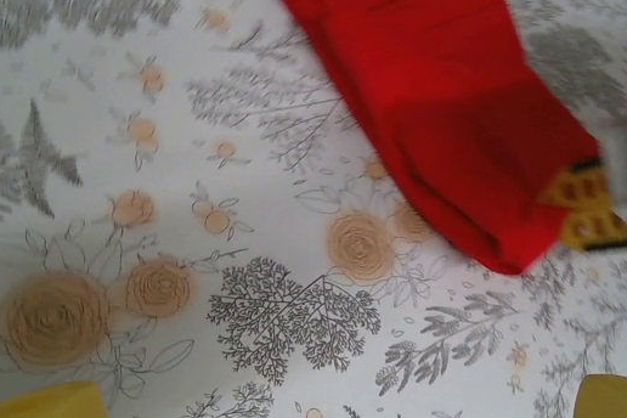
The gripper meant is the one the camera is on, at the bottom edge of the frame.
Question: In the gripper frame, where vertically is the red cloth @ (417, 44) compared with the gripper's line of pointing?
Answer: I'd say 44 mm up.

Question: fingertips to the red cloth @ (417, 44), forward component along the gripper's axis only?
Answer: 264 mm more.

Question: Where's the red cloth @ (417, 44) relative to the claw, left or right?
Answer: Easy: right.

